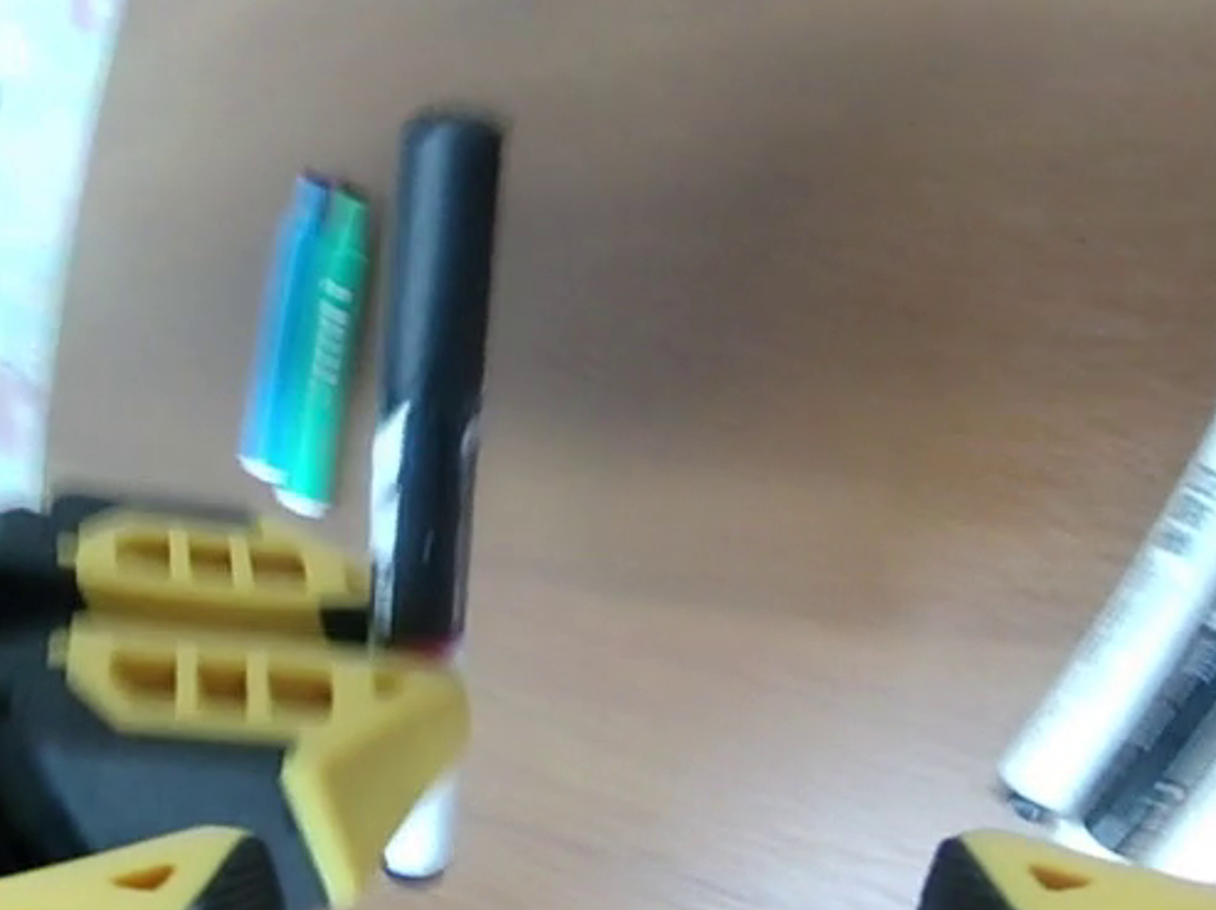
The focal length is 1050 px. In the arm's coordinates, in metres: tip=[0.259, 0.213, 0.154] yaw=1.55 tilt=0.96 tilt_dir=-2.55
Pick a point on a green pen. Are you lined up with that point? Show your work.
Green pen: at (326, 353)
Where the gripper would land, going straight down: (1050, 724)
Gap right in the image ≈ -0.250 m
Gap up in the image ≈ 0.122 m
Image right, in the arm's axes = (cos(yaw), sin(yaw)) = (cos(1.55), sin(1.55)) = (0.021, 1.000)
Image up, in the arm's axes = (-sin(yaw), cos(yaw)) = (-1.000, 0.021)
Move = gap right × image right + gap up × image up = -0.250 × (0.021, 1.000) + 0.122 × (-1.000, 0.021) = (-0.127, -0.247) m
Goal = tip + move = (0.259, 0.213) + (-0.127, -0.247) = (0.132, -0.034) m
Length of the move = √((-0.127)² + (-0.247)²) = 0.278 m
Lined up (within 0.02 m)? 0.278 ≥ 0.02, so no
